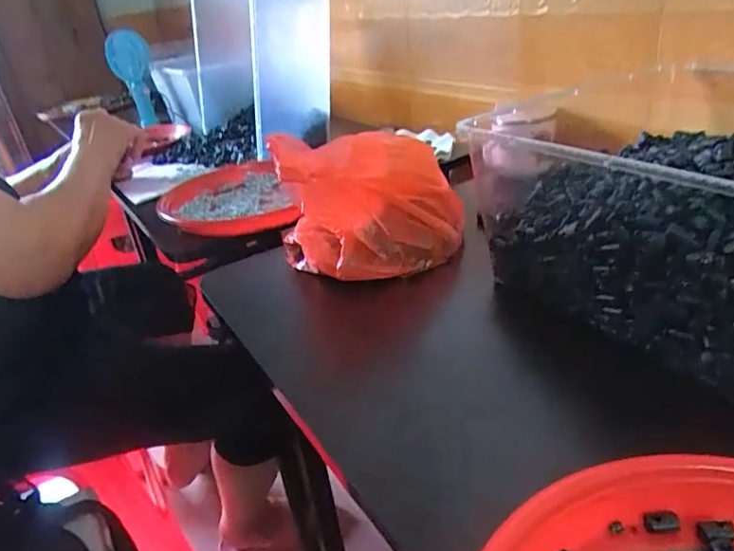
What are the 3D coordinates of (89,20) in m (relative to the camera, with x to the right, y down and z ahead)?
(-1.021, -0.939, 1.974)

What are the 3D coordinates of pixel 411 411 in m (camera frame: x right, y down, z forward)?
(0.058, 0.178, 0.702)

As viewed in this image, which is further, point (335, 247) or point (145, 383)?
point (145, 383)

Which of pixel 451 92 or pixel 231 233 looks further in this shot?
pixel 451 92

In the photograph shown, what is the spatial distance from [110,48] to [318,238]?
0.92 meters

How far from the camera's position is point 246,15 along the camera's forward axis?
942 millimetres

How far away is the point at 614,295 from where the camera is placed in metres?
0.37

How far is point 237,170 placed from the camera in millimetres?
867

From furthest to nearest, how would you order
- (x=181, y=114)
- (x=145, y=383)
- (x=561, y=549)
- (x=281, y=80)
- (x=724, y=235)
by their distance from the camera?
(x=181, y=114), (x=281, y=80), (x=145, y=383), (x=724, y=235), (x=561, y=549)

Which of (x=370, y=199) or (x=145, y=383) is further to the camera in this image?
(x=145, y=383)

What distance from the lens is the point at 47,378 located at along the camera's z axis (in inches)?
29.45

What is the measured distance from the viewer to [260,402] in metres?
0.83

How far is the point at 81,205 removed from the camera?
679 mm

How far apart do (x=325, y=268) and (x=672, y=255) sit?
298 mm

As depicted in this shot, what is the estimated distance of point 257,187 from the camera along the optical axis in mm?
796

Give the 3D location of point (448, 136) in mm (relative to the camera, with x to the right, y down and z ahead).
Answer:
(121, -208, 804)

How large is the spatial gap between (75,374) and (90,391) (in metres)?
0.03

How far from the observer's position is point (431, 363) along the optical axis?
0.66 meters

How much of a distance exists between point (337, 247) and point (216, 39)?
0.73 meters

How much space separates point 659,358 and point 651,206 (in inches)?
4.08

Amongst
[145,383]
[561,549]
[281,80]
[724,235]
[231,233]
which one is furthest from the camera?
[281,80]

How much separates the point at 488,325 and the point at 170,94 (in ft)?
3.16

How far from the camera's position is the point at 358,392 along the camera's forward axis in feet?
2.36
